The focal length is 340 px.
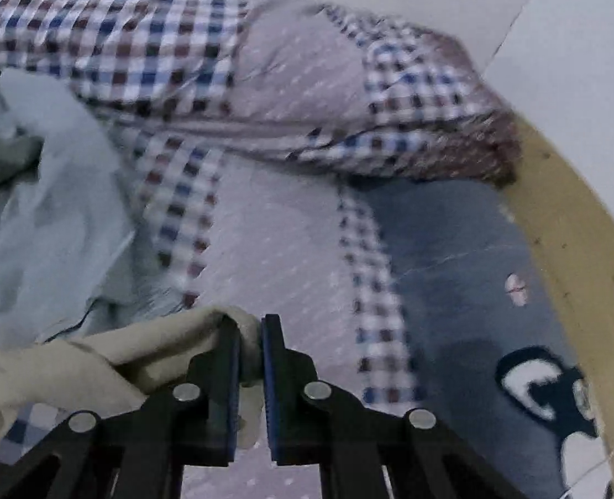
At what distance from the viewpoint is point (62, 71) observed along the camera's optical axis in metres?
0.386

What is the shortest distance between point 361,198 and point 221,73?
1.317 feet

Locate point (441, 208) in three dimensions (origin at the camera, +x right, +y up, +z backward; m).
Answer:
(0.270, 0.079, -0.642)

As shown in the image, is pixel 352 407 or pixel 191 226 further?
pixel 191 226

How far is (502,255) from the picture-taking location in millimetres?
557

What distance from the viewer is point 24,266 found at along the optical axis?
0.833 feet

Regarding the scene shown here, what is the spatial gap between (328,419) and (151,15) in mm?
594

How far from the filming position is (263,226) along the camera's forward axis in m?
0.514

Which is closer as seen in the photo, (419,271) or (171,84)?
(171,84)

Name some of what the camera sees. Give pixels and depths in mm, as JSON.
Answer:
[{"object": "bed", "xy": [284, 274], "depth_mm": 477}]

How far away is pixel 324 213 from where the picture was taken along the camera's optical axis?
62.7 cm

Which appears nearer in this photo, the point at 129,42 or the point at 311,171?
the point at 129,42

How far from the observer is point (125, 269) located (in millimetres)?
300

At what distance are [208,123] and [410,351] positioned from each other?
1.608 feet

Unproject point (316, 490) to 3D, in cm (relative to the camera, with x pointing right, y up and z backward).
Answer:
(2.2, -26.2, -30.6)

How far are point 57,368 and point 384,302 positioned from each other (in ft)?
1.641

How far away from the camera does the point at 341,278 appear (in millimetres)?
537

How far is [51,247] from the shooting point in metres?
0.281
